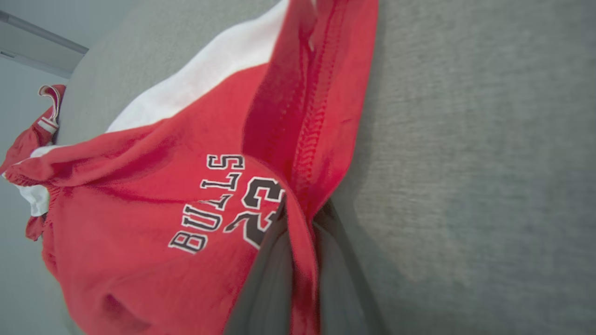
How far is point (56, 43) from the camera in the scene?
75.8cm

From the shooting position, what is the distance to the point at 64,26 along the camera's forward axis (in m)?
0.732

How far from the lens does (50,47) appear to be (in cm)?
75.2
